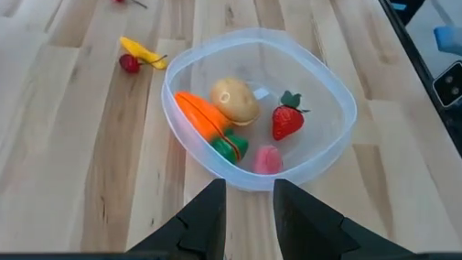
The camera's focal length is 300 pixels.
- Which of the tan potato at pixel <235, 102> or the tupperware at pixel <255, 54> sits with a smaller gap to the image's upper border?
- the tupperware
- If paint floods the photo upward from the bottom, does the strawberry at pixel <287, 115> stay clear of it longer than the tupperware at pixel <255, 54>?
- no
